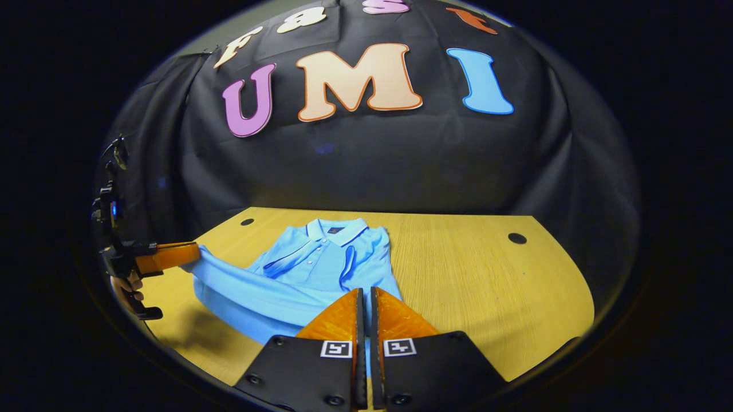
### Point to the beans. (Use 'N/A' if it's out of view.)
N/A

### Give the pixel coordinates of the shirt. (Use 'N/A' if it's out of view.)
column 320, row 269

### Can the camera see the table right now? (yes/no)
Yes

